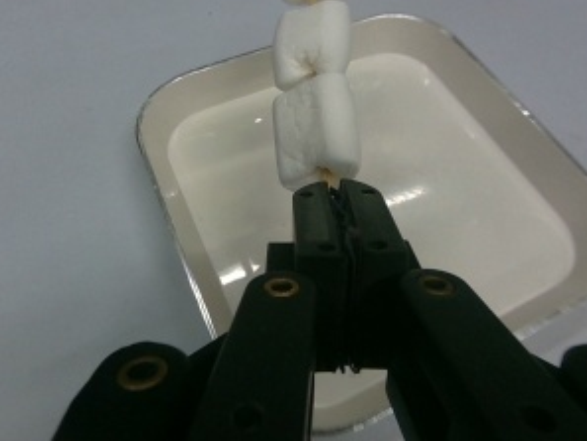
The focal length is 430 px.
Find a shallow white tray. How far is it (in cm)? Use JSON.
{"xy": [506, 218], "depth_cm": 17.3}
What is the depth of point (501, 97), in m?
0.18
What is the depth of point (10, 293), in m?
0.16
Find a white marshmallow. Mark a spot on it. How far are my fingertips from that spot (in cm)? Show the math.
Where the fingertips would meet: pixel (329, 232), depth ≈ 11.4 cm
White marshmallow: pixel (311, 50), depth ≈ 11.0 cm
Forward = object depth - fingertip depth = 11.0 - 11.4 = -0.4 cm
Right of the fingertips ≈ -0.5 cm
Down from the fingertips ≈ -4.7 cm
Distance = sqrt(forward^2 + right^2 + down^2) = sqrt((-0.4)^2 + (-0.5)^2 + (-4.7)^2) = 4.7 cm
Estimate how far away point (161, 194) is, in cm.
15.5
